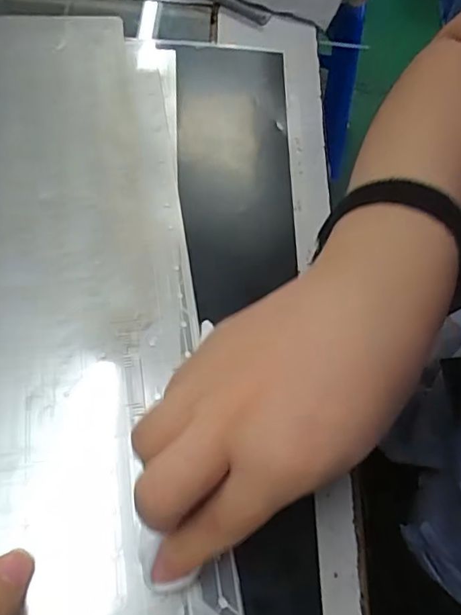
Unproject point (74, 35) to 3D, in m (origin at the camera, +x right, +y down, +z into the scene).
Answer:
(-0.118, -0.202, 0.419)

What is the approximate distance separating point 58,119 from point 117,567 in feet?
0.959

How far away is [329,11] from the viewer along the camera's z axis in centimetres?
47.3

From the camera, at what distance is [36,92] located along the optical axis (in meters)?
0.380

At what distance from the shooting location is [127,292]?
0.963ft

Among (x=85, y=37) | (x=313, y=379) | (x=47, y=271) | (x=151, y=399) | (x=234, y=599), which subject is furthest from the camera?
(x=85, y=37)

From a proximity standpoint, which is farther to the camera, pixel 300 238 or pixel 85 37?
pixel 85 37

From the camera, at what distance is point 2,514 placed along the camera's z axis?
22.5 cm

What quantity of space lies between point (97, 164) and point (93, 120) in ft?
0.145

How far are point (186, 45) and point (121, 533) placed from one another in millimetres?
361

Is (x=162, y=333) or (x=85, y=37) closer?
(x=162, y=333)

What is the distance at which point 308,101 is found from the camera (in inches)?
15.76

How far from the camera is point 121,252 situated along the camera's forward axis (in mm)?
309

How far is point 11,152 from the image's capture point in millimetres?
352

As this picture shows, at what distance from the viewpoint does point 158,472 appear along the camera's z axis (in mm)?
183

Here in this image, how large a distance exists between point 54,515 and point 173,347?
9.8 cm

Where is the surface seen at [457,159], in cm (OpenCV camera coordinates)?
(13.3, -8.5, 31.8)

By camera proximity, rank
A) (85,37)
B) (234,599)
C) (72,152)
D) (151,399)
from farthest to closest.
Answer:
(85,37), (72,152), (151,399), (234,599)

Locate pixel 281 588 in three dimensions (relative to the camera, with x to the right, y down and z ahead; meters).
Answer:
(0.021, 0.121, 0.218)

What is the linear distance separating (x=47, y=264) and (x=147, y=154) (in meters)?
0.105

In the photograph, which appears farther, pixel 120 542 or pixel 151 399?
pixel 151 399

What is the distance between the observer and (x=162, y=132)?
0.366 meters

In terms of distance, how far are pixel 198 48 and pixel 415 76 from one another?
6.88 inches
